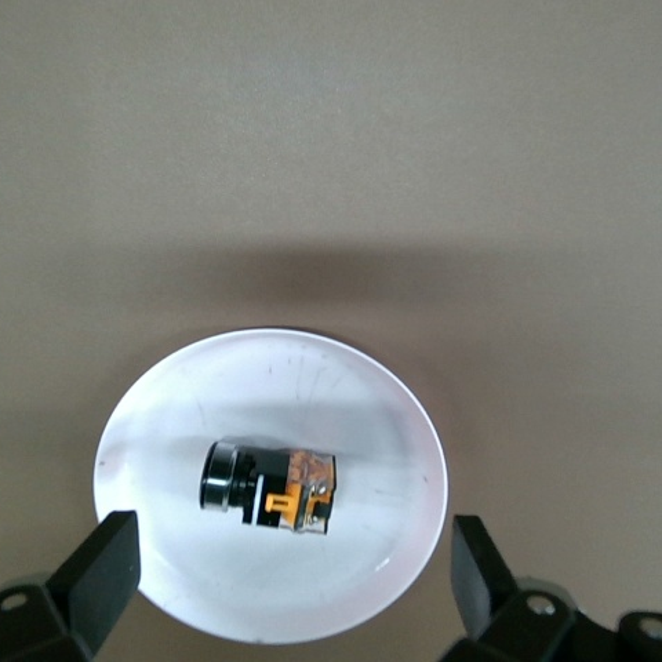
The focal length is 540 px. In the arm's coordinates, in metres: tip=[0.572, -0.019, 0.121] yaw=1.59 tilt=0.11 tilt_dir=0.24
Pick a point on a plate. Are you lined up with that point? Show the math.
Plate: at (259, 386)
Where the gripper would land: (307, 394)
Gap right in the picture ≈ -0.025 m
Gap up in the picture ≈ 0.004 m
Picture right, in the arm's axes = (cos(yaw), sin(yaw)) = (cos(1.59), sin(1.59)) = (-0.019, 1.000)
Picture up, in the arm's axes = (-sin(yaw), cos(yaw)) = (-1.000, -0.019)
Move = gap right × picture right + gap up × picture up = -0.025 × (-0.019, 1.000) + 0.004 × (-1.000, -0.019) = (-0.004, -0.025) m
New position = tip + move = (0.572, -0.019) + (-0.004, -0.025) = (0.568, -0.044) m
Distance to move = √((-0.004)² + (-0.025)²) = 0.025 m
Lined up (within 0.02 m)? 0.025 ≥ 0.02, so no
